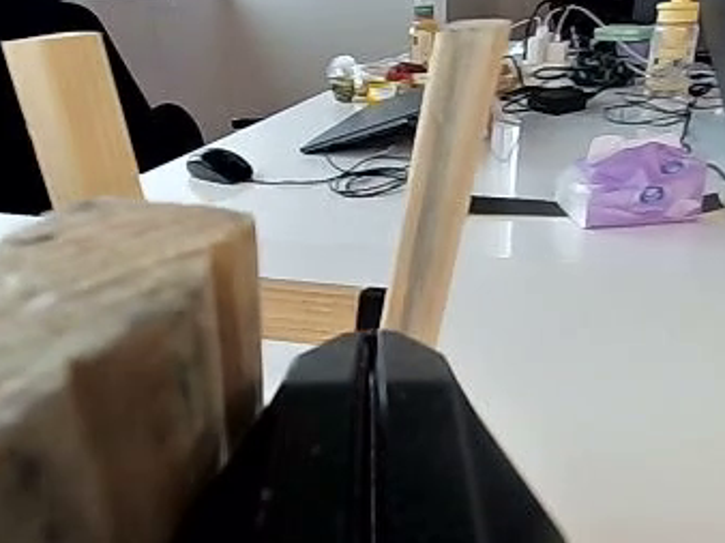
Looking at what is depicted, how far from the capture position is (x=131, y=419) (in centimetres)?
6.7

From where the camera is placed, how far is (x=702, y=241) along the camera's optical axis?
1.996ft

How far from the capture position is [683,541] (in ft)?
0.98

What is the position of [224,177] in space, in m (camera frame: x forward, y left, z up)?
(0.880, 0.183, 0.124)

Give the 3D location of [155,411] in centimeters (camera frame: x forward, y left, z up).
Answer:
(7.0, 2.2, -1.5)

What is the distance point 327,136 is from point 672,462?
787 millimetres

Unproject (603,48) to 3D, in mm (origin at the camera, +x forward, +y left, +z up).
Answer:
(1328, -487, 448)

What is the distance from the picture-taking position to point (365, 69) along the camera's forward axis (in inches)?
55.78

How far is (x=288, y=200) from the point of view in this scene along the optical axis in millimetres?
801

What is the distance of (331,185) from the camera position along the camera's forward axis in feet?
2.76

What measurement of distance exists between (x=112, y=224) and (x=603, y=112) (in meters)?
1.13

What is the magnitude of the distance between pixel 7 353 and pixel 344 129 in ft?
3.28

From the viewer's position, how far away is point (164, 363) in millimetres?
70

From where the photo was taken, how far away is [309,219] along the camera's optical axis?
2.406 ft

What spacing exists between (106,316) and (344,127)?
1016mm

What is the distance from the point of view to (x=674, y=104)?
1100mm

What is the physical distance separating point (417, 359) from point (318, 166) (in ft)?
2.81
